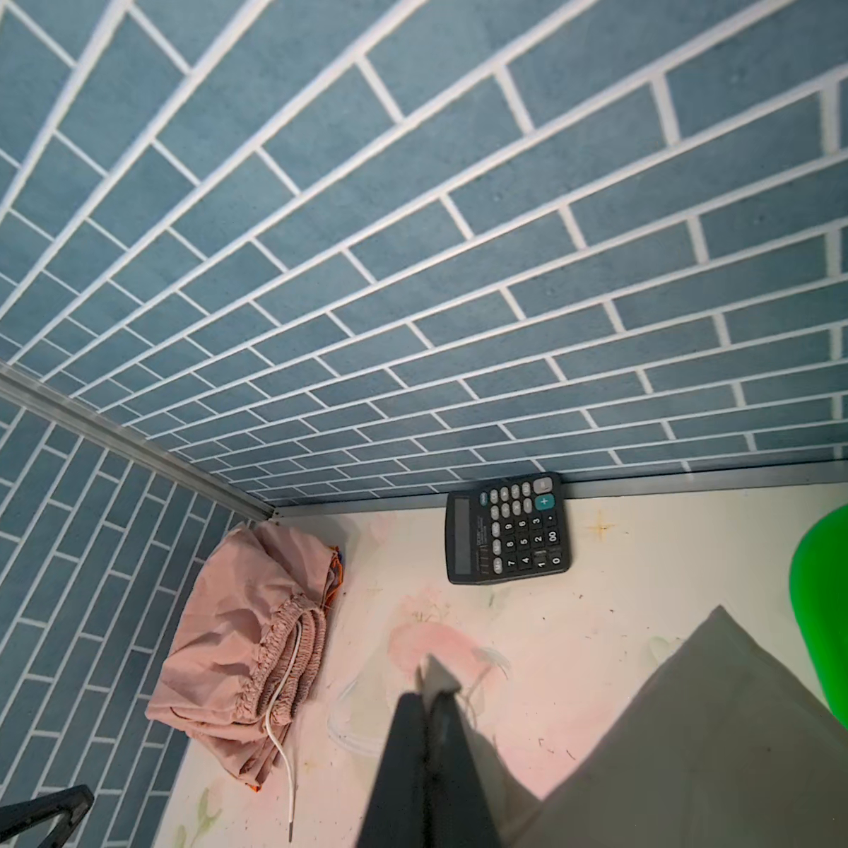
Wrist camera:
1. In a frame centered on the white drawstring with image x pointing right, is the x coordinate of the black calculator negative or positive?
positive
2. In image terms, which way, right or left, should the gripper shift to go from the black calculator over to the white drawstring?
left
